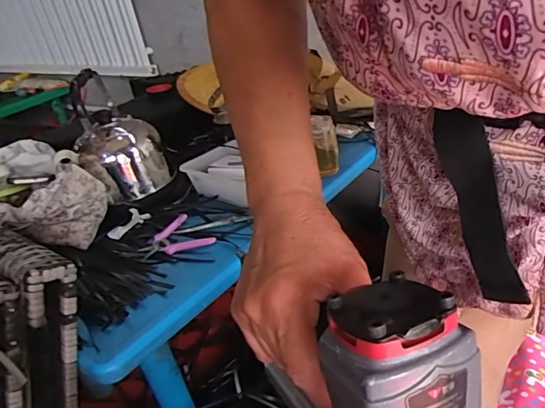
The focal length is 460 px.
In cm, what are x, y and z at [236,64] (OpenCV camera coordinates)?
(-2.4, -10.2, 34.6)

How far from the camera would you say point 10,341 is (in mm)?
699

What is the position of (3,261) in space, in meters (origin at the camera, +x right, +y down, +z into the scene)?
(-0.385, 0.085, 0.734)

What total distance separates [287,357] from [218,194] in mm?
885

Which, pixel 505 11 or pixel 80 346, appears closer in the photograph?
pixel 505 11

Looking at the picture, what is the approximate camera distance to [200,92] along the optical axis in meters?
1.579

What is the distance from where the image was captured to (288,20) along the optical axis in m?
0.347

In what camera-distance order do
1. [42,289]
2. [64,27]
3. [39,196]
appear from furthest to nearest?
1. [64,27]
2. [39,196]
3. [42,289]

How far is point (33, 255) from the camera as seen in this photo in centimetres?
72.5

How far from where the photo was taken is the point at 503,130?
22.4cm

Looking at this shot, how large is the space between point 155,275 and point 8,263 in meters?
0.254

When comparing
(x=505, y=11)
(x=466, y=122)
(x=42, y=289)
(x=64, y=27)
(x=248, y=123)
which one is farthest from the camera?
(x=64, y=27)

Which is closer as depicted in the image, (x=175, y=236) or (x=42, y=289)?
(x=42, y=289)

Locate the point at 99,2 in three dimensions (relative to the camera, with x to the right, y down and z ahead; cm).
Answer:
(-79.1, -94.6, 231.5)

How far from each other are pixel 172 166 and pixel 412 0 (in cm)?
111.2

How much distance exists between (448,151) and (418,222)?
124 millimetres

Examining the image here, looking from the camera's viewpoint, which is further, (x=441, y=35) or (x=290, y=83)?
(x=290, y=83)

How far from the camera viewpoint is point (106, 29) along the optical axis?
2.369 m

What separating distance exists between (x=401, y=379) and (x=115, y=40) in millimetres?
2487

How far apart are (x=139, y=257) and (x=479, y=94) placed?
35.72 inches

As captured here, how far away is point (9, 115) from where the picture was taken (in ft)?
8.536

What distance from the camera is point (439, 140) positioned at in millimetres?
244

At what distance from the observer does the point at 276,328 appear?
26.2 cm
